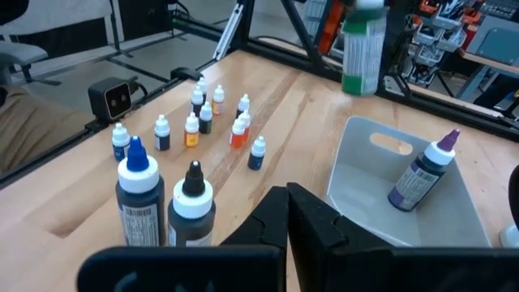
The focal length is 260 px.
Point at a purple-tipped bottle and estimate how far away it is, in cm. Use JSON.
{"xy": [424, 173], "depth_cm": 30.3}
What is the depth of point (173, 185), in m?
0.30
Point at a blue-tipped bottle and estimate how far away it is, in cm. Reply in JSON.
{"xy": [139, 186], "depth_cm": 18.6}
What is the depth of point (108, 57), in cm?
233.3
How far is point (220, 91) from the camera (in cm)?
41.8
